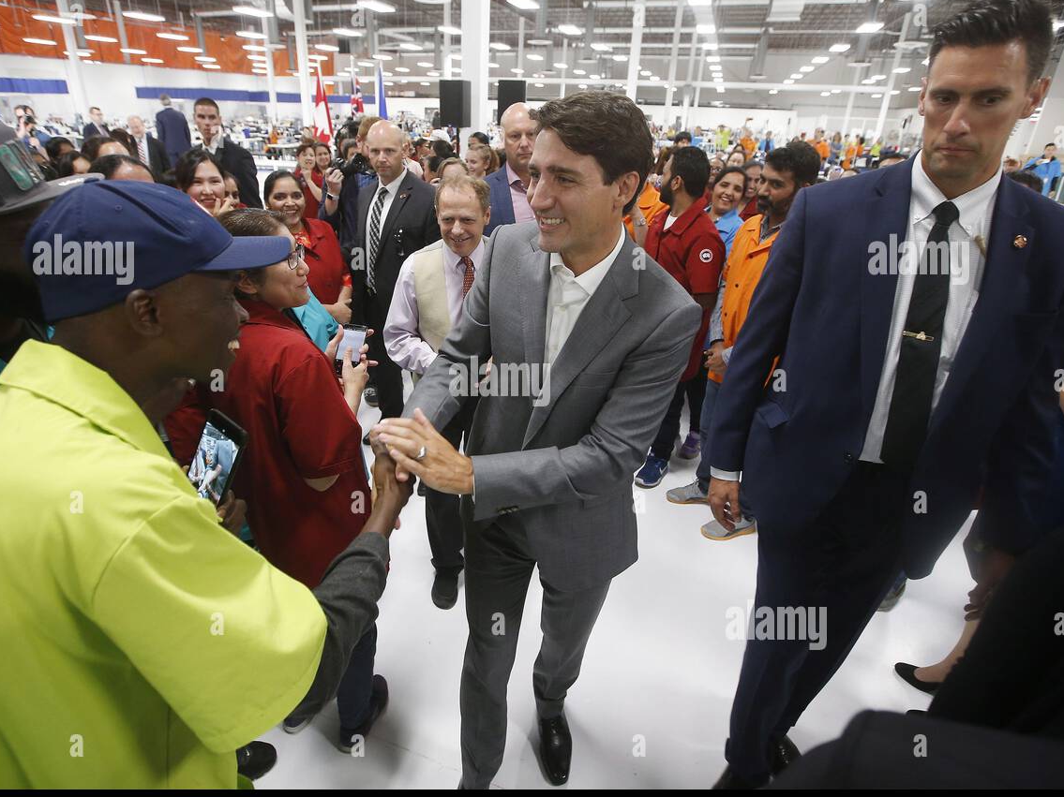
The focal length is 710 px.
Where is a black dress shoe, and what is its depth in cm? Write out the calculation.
Position in the image: (372, 715)
Edge pixels: (342, 751), (386, 683)
Size in pixels = √((386 − 342)² + (751 − 683)²) = 81 px
True size ≈ 21.8 cm
Distance = focal length × true size ÷ size in pixels = 710 × 21.8 ÷ 81 = 191.1 cm
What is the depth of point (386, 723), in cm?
191.1
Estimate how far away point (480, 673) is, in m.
1.592
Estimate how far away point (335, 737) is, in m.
1.875
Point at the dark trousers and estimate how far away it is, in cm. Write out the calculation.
Position in the image: (815, 586)
Edge pixels: (734, 770), (885, 467)
Size in pixels = √((885 − 734)² + (770 − 467)²) = 339 px
True size ≈ 73.3 cm
Distance = focal length × true size ÷ size in pixels = 710 × 73.3 ÷ 339 = 153.5 cm
